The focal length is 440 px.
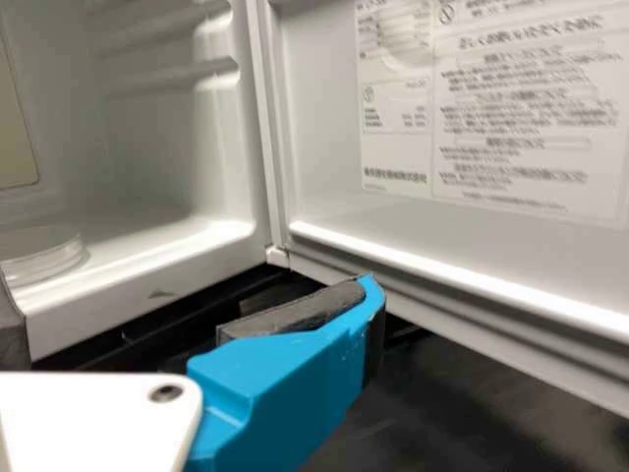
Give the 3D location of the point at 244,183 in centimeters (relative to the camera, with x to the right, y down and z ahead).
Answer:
(-6.1, -4.4, 40.1)

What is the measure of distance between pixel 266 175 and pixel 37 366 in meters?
0.221

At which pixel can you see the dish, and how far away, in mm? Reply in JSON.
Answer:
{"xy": [39, 258], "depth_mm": 320}

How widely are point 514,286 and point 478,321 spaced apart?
0.033m

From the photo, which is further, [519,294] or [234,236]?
[234,236]

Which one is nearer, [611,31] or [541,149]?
[611,31]

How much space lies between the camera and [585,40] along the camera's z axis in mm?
167

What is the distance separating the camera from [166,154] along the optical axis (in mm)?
478

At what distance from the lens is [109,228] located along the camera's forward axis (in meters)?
0.452

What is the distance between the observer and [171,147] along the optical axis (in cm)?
46.7

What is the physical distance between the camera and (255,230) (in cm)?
41.0

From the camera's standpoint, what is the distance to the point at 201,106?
409mm

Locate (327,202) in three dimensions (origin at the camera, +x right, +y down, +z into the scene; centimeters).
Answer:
(1.2, -2.3, 33.2)

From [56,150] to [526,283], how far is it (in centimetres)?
52.4

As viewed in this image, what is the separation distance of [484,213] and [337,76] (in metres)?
0.131

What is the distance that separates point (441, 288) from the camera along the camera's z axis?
257 millimetres

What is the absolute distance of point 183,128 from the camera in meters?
0.441

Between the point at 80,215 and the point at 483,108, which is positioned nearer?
the point at 483,108
